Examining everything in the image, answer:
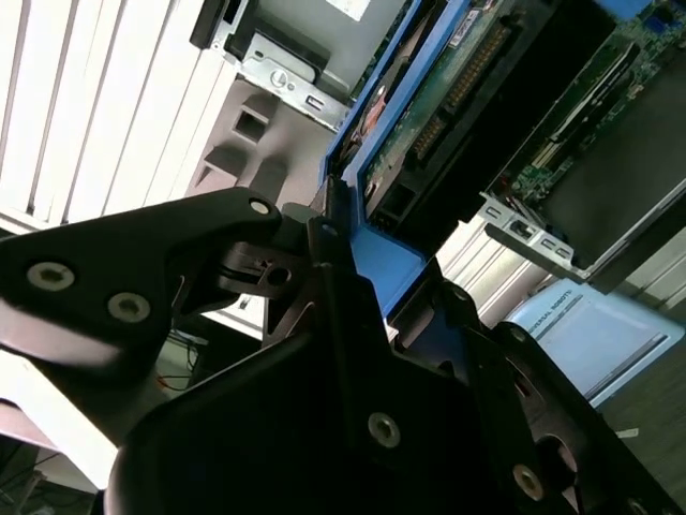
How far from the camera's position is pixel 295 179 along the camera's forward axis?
471mm

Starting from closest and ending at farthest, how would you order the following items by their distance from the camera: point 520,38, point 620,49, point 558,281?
point 520,38
point 620,49
point 558,281

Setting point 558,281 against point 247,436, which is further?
point 558,281

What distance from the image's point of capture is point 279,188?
0.44 meters

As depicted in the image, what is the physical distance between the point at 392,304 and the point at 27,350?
0.10m

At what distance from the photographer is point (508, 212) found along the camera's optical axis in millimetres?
306

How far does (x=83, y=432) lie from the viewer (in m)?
0.06

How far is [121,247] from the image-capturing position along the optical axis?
0.255 ft

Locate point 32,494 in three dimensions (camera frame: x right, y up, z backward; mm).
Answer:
(-1567, -1212, -2131)

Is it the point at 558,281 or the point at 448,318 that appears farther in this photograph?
the point at 558,281

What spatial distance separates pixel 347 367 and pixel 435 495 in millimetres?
24

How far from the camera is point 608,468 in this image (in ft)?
0.29

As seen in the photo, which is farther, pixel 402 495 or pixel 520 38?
pixel 520 38

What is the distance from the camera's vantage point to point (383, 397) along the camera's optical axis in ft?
0.24

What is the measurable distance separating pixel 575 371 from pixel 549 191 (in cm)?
27.6

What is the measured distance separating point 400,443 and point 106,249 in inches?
2.38

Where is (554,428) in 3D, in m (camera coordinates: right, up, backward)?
(0.051, -0.042, -0.101)

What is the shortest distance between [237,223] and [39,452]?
7.818ft

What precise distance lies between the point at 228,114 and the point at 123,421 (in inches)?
16.47

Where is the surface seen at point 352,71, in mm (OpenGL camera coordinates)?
(7, 118, -273)

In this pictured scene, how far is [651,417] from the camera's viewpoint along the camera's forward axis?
6.310 ft

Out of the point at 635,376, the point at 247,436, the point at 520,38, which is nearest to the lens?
the point at 247,436

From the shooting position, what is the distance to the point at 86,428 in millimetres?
62
